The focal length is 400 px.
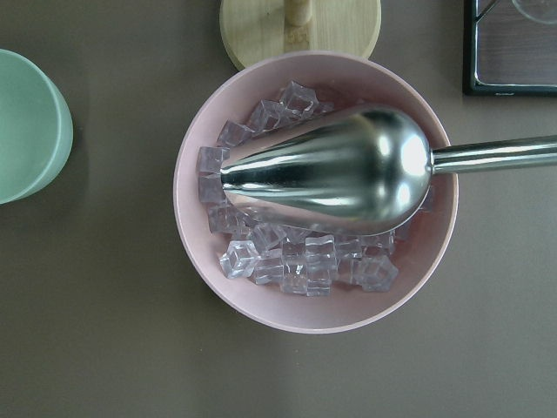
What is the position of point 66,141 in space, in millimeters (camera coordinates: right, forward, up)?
(-187, 353, 58)

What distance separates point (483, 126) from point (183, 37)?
296mm

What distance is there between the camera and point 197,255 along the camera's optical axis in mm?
291

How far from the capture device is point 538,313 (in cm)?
36.5

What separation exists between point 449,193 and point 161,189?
256 millimetres

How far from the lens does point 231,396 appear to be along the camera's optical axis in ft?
1.25

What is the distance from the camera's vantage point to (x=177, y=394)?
0.38m

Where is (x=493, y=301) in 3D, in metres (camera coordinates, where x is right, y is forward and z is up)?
(0.195, 0.367, -0.086)

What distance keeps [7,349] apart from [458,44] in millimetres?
524

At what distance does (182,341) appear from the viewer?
0.38 m

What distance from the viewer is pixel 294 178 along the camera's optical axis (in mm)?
280

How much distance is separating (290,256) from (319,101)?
129 mm

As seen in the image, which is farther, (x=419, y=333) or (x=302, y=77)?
(x=419, y=333)

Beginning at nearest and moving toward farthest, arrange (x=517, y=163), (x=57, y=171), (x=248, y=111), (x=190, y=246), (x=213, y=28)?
(x=517, y=163) → (x=190, y=246) → (x=248, y=111) → (x=57, y=171) → (x=213, y=28)

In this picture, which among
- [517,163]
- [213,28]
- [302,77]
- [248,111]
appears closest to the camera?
[517,163]

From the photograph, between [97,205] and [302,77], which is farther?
[97,205]

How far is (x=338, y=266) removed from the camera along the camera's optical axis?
316 mm

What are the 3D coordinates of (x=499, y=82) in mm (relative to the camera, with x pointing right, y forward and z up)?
(199, 363, 113)

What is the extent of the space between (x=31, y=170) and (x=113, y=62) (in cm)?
13.2

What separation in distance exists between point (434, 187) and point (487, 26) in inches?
7.10

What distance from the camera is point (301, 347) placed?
1.239ft

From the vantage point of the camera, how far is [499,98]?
0.37m

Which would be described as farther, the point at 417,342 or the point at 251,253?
the point at 417,342
